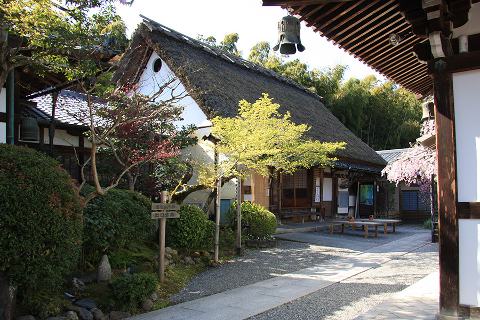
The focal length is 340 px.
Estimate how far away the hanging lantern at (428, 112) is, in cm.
581.2
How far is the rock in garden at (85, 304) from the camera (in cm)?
414.1
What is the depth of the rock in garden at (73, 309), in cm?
388.3
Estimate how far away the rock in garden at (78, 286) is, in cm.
452.3
